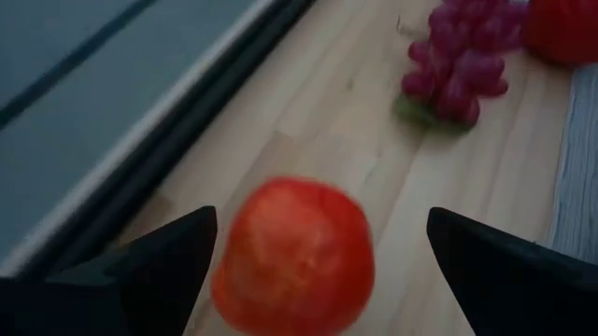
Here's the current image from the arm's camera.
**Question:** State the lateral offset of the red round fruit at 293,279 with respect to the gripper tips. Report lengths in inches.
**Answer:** 0.5 in to the left to line up with the red round fruit at 293,279.

